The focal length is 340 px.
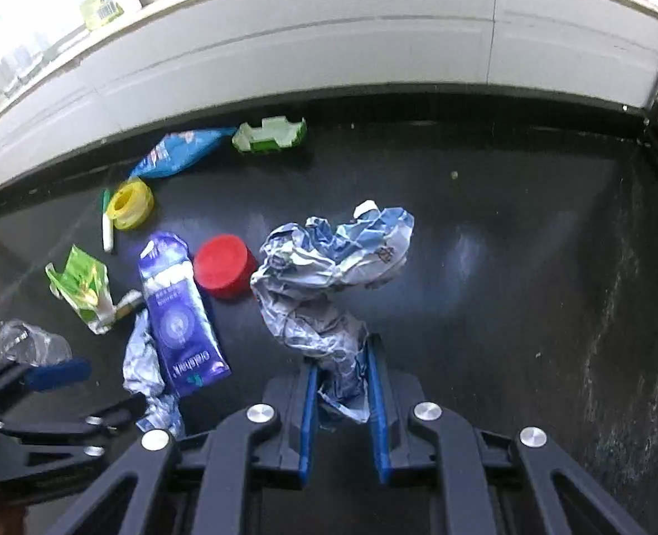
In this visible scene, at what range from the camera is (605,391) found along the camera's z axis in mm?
173

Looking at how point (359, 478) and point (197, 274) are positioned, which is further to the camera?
point (197, 274)

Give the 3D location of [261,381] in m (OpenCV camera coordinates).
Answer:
(-0.048, 0.079, 0.226)

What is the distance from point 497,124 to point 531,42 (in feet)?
0.33

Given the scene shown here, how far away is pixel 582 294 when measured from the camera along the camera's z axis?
0.689 ft

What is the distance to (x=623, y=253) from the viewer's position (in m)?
0.22

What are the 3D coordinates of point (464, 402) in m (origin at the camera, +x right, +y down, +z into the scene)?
(0.086, 0.087, 0.196)

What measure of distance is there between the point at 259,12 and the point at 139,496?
0.33 metres

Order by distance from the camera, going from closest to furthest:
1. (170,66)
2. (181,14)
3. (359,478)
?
(359,478) < (181,14) < (170,66)

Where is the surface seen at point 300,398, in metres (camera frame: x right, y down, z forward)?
(-0.008, 0.034, 0.085)

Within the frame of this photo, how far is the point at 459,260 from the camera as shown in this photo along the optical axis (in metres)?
0.24

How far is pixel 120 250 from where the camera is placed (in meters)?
0.31

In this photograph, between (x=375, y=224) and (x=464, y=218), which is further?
(x=464, y=218)

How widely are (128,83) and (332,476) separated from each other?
42.7 cm

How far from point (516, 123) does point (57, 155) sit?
2.066ft

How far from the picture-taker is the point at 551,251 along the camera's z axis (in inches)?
9.12

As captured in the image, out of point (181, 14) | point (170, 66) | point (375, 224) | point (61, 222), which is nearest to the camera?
point (375, 224)

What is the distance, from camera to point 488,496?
0.05 m

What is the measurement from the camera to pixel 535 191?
0.26m

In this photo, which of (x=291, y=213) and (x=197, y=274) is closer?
(x=197, y=274)

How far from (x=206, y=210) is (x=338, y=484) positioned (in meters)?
0.26

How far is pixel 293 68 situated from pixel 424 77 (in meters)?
0.13

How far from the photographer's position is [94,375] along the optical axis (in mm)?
249
